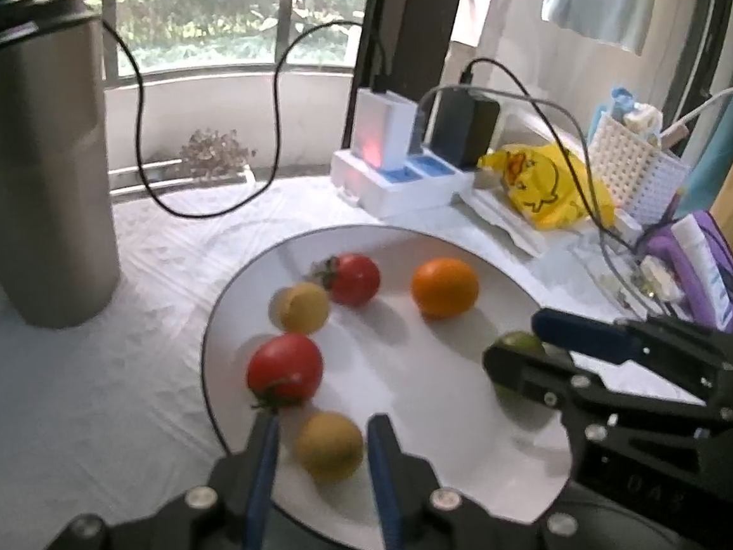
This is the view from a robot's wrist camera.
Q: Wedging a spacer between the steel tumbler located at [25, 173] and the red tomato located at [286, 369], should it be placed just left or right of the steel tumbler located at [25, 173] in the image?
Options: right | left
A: right
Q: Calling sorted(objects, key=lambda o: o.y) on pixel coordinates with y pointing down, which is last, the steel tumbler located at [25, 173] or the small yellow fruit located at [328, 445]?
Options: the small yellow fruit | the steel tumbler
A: the small yellow fruit
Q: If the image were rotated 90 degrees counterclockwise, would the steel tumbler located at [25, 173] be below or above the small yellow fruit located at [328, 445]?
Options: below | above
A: below
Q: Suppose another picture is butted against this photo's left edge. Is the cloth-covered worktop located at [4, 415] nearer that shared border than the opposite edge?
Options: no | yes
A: yes
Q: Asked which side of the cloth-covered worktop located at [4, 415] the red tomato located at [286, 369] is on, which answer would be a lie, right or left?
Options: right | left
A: left
